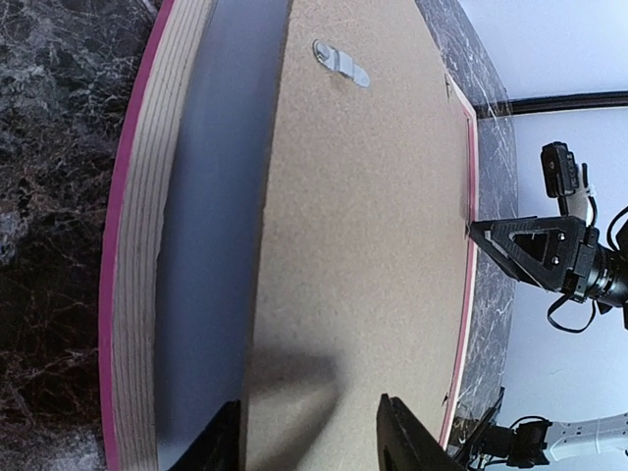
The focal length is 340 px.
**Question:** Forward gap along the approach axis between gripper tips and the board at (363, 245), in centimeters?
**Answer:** About 5.0 centimeters.

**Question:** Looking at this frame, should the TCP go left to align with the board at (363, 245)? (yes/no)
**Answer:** No.

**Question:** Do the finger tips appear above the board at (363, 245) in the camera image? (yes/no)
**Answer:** No.

